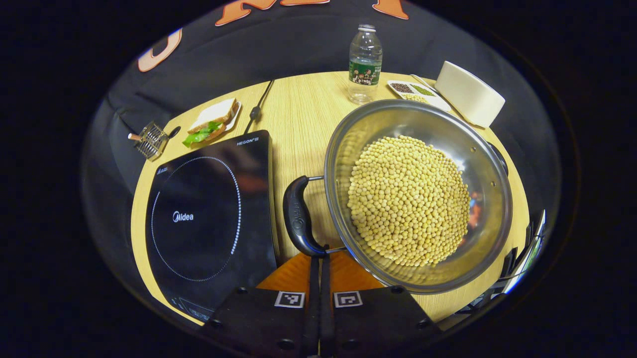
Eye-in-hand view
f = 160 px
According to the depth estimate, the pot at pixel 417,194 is 5 inches from the camera.
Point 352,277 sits 3 inches from the camera.
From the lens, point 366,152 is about 6 inches away.
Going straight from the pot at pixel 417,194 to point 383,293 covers 4 inches.
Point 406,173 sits 5 inches from the camera.
